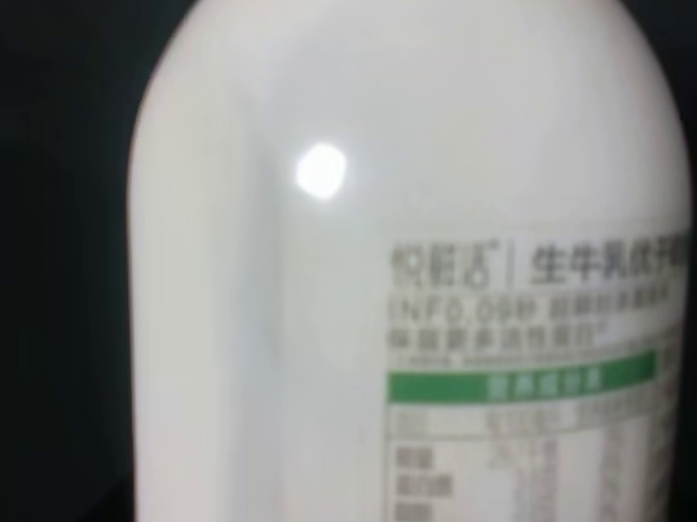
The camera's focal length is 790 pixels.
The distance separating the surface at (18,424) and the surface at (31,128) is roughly 7.5 cm.
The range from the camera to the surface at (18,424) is 20.3 cm.
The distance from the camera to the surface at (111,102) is 19.1 cm.
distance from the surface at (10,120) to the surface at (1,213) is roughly 2.3 cm
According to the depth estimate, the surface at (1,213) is 19.7 cm from the camera.
